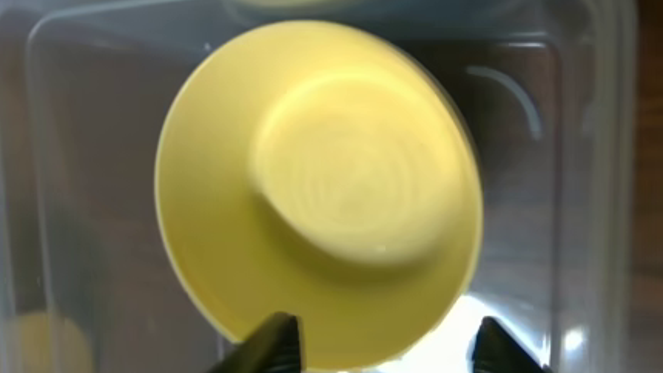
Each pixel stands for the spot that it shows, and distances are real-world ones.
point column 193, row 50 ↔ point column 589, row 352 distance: 21.5 centimeters
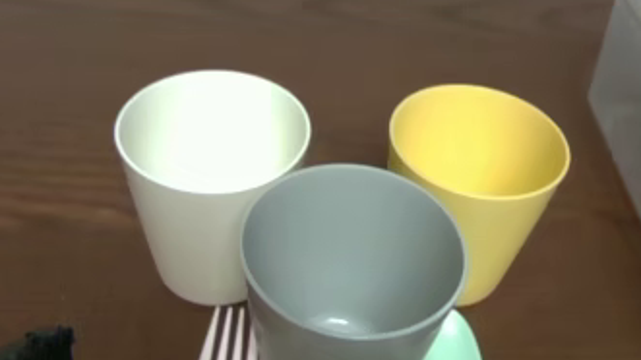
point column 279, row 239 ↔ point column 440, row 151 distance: 10.0 centimeters
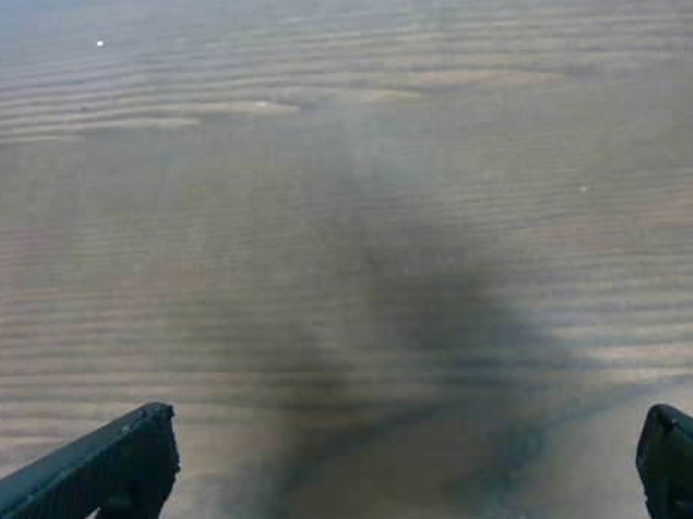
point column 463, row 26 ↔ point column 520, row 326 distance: 21.3 centimeters
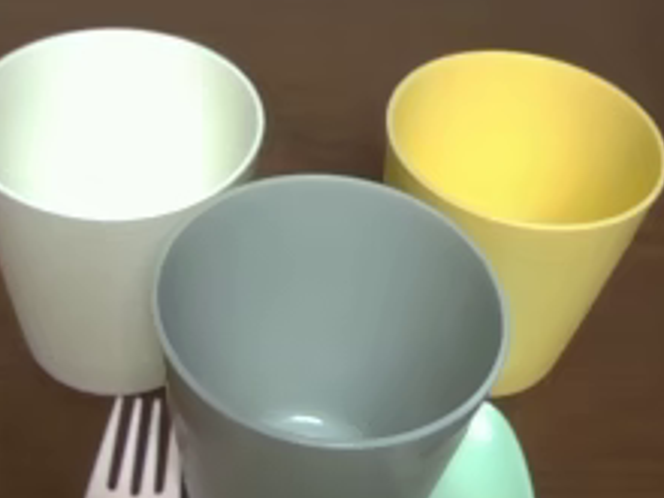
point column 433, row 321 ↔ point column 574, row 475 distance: 7.9 centimeters
